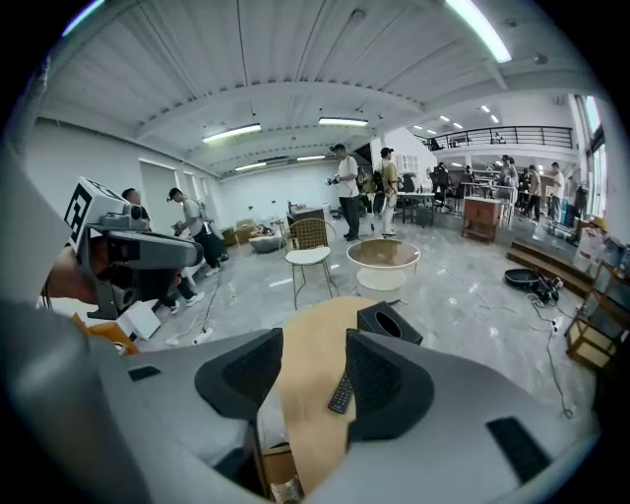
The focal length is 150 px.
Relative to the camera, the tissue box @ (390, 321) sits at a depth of 44.1 cm.
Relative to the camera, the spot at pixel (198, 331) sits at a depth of 115.7 cm.
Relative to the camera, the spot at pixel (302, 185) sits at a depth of 522.4 cm.
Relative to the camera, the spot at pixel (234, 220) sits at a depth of 518.5 cm.
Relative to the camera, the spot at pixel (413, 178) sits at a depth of 344.1 cm.
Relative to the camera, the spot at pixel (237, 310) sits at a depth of 143.6 cm.
